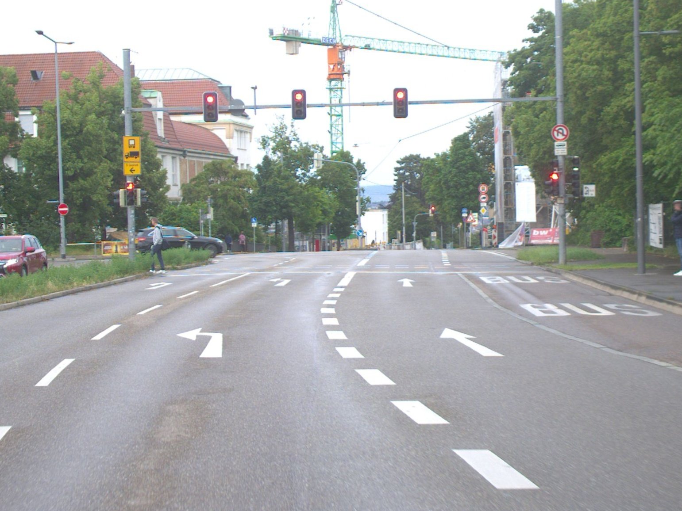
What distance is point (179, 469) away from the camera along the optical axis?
9493mm

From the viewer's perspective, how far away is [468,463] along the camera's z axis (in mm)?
9704

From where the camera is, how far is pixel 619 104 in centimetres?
5650

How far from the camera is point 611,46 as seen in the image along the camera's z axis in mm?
54432

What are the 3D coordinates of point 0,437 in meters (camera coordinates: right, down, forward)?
(-2.46, 1.31, 10.94)

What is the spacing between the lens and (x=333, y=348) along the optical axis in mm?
18822

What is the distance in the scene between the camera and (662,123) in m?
49.0

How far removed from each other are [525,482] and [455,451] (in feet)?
4.58

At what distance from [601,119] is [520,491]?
46814 millimetres

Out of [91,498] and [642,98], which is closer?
[91,498]

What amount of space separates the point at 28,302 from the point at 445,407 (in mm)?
19643

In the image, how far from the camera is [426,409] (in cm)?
1258

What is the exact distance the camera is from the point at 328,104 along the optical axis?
53.0 metres

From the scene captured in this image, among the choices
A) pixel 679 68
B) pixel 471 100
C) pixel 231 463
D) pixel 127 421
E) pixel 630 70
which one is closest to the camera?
pixel 231 463

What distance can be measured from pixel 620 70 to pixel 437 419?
43460 millimetres

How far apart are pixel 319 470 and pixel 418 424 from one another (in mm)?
2281

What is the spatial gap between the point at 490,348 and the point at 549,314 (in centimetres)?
749

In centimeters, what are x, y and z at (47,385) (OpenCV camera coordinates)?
(-279, 123, 1436)

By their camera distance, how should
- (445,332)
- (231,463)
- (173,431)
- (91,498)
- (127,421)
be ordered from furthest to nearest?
(445,332) → (127,421) → (173,431) → (231,463) → (91,498)

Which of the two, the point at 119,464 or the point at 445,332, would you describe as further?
the point at 445,332

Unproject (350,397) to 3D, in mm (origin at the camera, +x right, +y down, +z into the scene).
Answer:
(85, 1268, 13608)

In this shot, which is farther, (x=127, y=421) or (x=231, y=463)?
(x=127, y=421)

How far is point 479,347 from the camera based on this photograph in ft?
61.6
